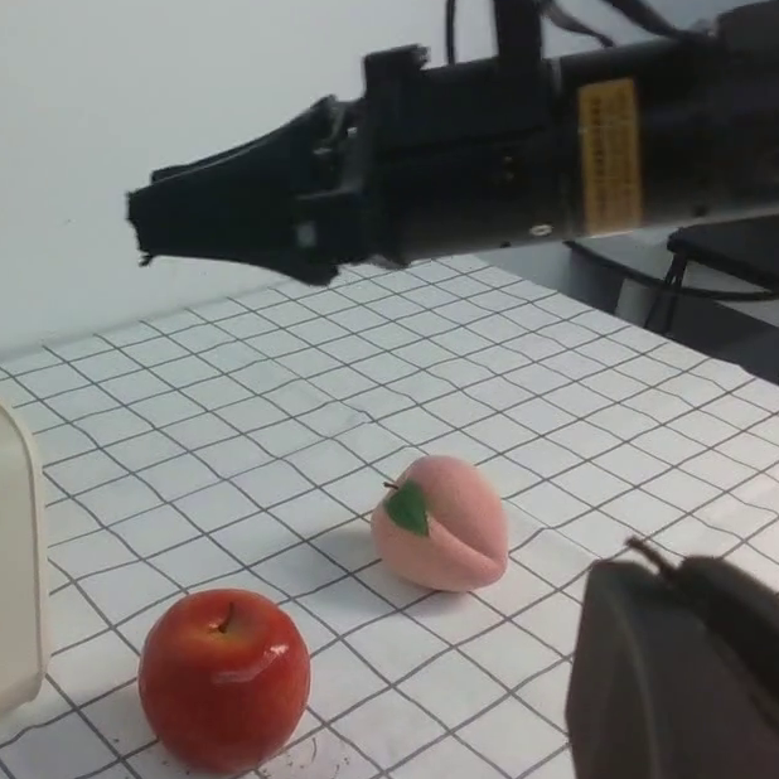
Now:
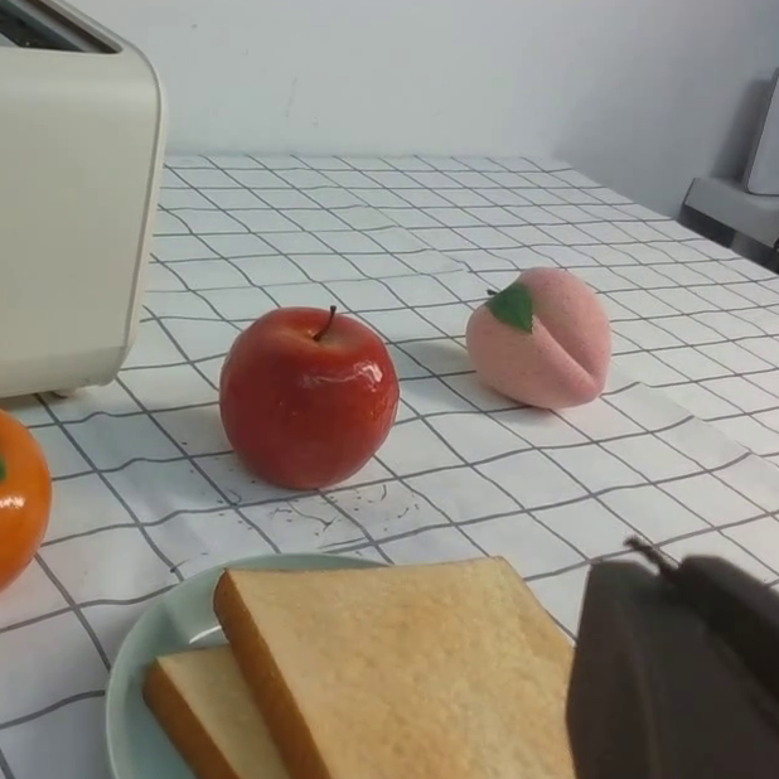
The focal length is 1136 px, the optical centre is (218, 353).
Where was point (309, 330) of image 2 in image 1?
[214, 624]
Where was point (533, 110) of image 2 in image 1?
hidden
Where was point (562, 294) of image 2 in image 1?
[452, 488]
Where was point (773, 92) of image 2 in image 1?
hidden
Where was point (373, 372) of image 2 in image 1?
[284, 651]
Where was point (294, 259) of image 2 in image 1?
[200, 454]
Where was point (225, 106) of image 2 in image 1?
[111, 284]
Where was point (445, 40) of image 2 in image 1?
hidden
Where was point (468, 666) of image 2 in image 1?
out of view
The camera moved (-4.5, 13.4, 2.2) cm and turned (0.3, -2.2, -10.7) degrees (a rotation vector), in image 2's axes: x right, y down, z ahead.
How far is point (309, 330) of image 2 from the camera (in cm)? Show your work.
Match in image 1: (214, 624)
Lens distortion: small
With the camera's turn undone = (214, 624) rotated by (-0.3, 2.2, 10.7) degrees = (207, 629)
Disparity in y = 629 - 330 = 299 px
Pixels from centre = 629 - 353 = 276 px
Depth = (focal length · move down - pixels from centre · move ahead) / disparity = (1136 · 13.4 - 276 · 2.2) / 299 = (15222.4 - 607.2) / 299 = 14615.2 / 299 = 48.9 cm
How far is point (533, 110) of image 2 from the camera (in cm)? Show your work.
Match in image 1: hidden, so can't triangulate
Depth ≈ 108.3 cm
